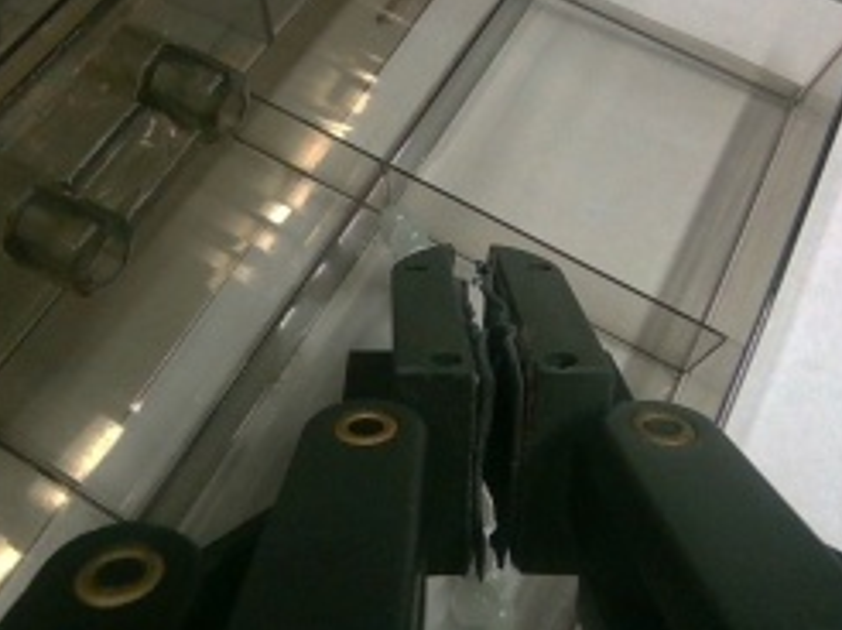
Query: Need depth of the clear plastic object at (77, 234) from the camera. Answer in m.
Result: roughly 0.085 m
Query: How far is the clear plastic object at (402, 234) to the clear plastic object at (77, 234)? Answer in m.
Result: roughly 0.071 m
